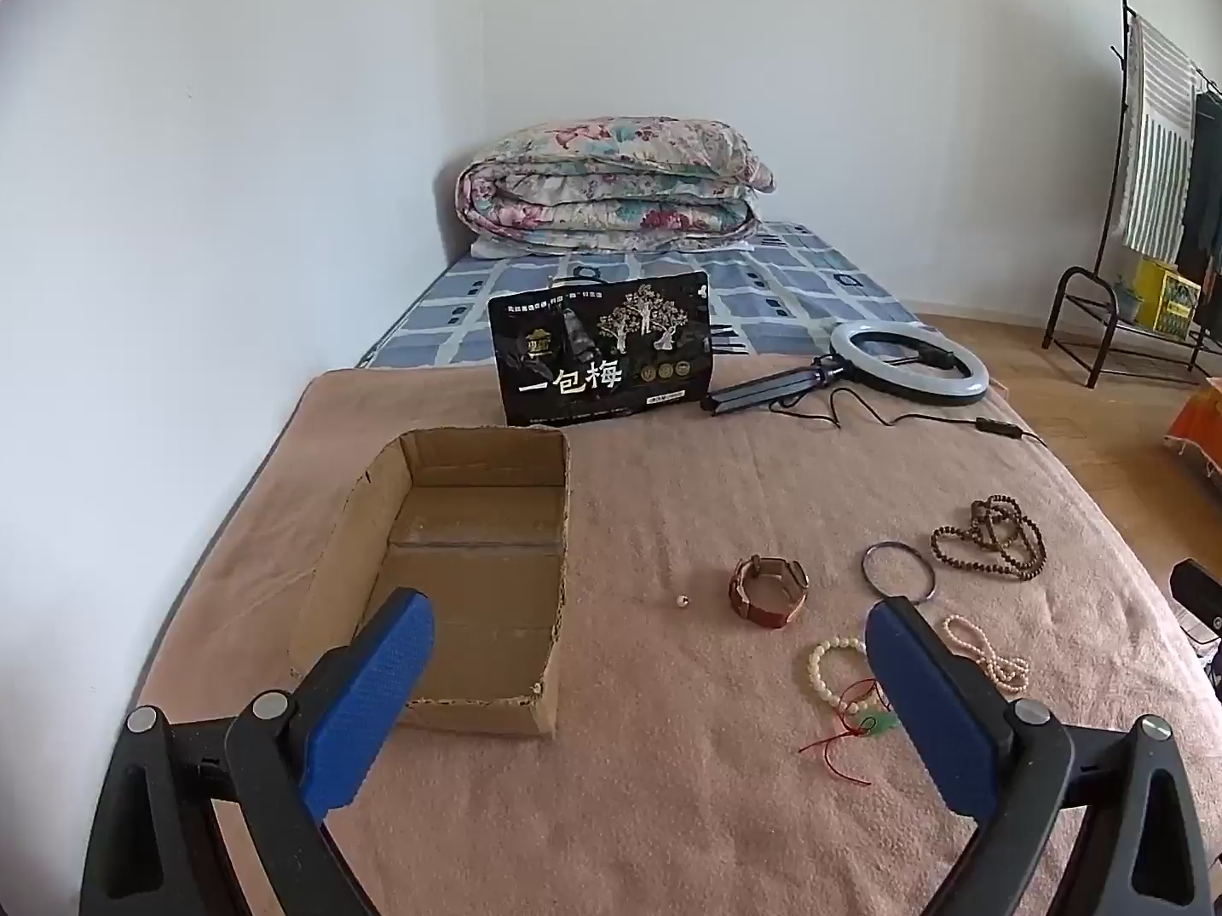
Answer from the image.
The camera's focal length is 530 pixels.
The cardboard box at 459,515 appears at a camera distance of 0.443 m.
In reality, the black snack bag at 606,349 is 0.144 m wide.
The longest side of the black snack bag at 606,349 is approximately 0.232 m.
